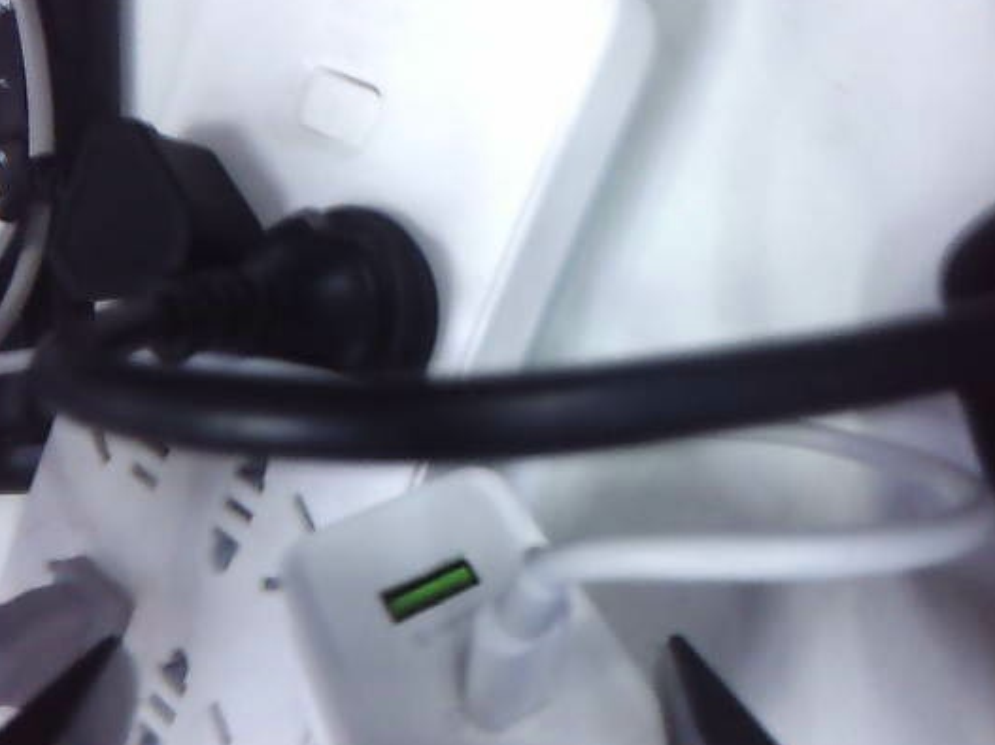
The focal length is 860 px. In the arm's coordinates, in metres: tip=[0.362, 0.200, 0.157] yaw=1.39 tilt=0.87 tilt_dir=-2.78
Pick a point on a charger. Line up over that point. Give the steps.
Charger: pixel (448, 642)
Spot straight below the gripper: (394, 651)
Offset right in the picture ≈ 0.005 m
Offset up in the picture ≈ 0.001 m
Picture right, in the arm's axes = (cos(yaw), sin(yaw)) = (cos(1.39), sin(1.39)) = (0.180, 0.984)
Picture up, in the arm's axes = (-sin(yaw), cos(yaw)) = (-0.984, 0.180)
Move = offset right × picture right + offset up × picture up = 0.005 × (0.180, 0.984) + 0.001 × (-0.984, 0.180) = (0.000, 0.005) m
New position = tip + move = (0.362, 0.200) + (0.000, 0.005) = (0.362, 0.205) m
Distance to move = √(0.000² + 0.005²) = 0.005 m
Lined up already (within 0.02 m)? 0.005 < 0.02, so yes
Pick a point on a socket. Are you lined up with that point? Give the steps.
Socket: pixel (172, 536)
Spot straight below the gripper: (394, 651)
Offset right in the picture ≈ -0.077 m
Offset up in the picture ≈ 0.005 m
Picture right, in the arm's axes = (cos(yaw), sin(yaw)) = (cos(1.39), sin(1.39)) = (0.180, 0.984)
Picture up, in the arm's axes = (-sin(yaw), cos(yaw)) = (-0.984, 0.180)
Move = offset right × picture right + offset up × picture up = -0.077 × (0.180, 0.984) + 0.005 × (-0.984, 0.180) = (-0.019, -0.075) m
New position = tip + move = (0.362, 0.200) + (-0.019, -0.075) = (0.343, 0.125) m
Distance to move = √((-0.019)² + (-0.075)²) = 0.077 m
Lined up (within 0.02 m)? 0.077 ≥ 0.02, so no
